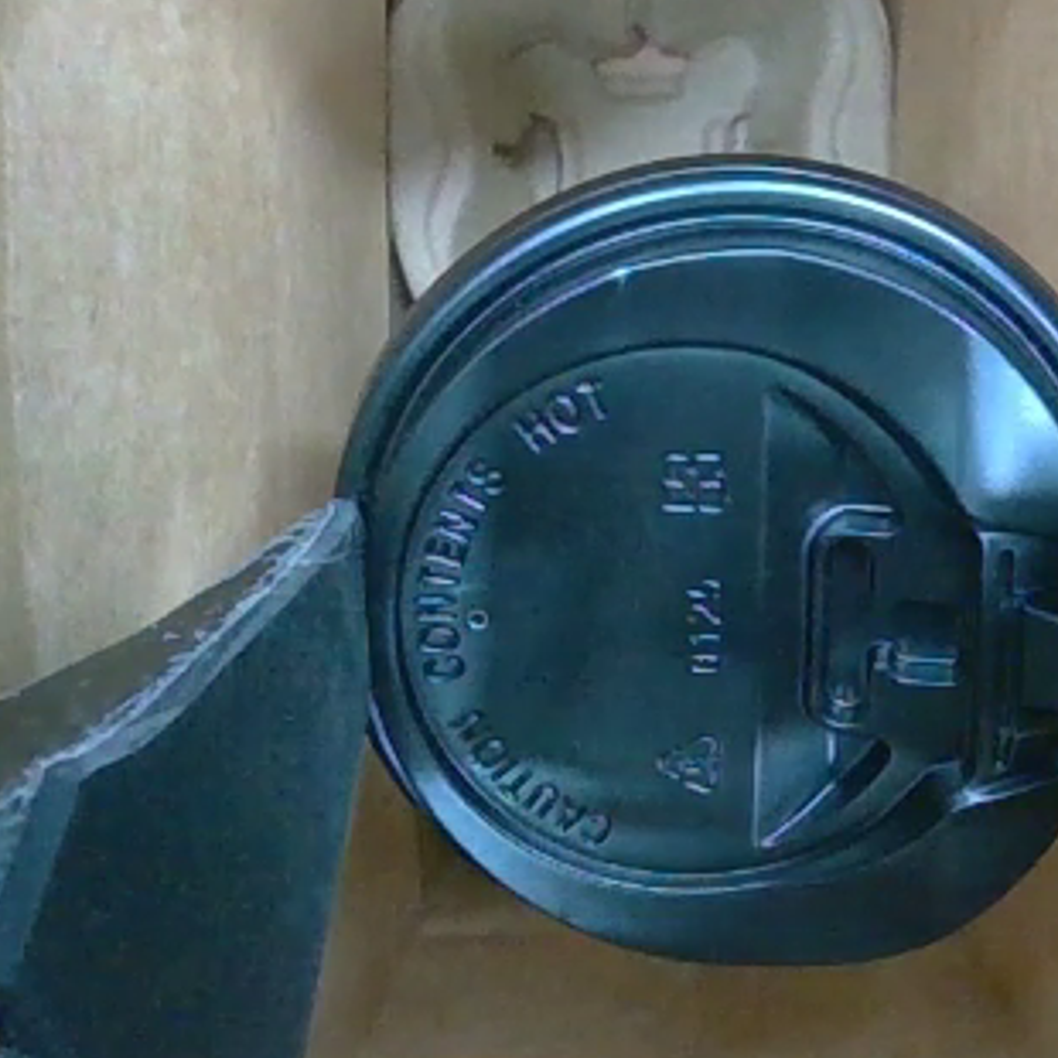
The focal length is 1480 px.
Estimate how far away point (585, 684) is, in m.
0.144
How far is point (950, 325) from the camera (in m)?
0.140
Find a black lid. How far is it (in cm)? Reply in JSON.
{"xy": [735, 459], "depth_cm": 14.1}
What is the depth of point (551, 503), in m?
0.142
